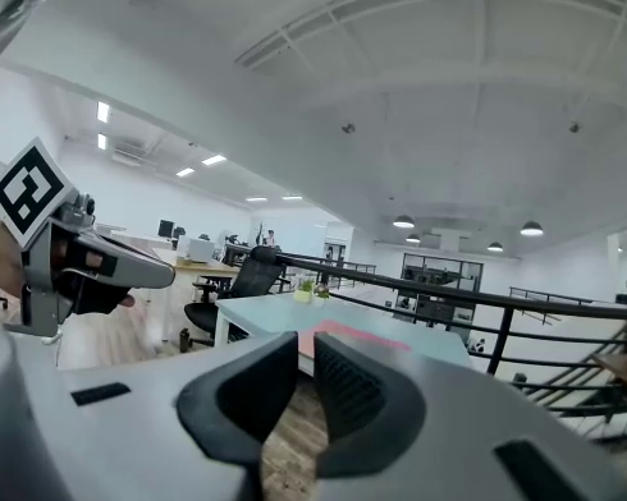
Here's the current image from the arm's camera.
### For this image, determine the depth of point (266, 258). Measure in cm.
182 cm

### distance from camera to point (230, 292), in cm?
171 cm

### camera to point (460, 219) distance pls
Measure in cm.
537 cm

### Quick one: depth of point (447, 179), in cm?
377 cm

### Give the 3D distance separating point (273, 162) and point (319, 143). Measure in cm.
124 cm

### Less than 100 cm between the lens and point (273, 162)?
nope

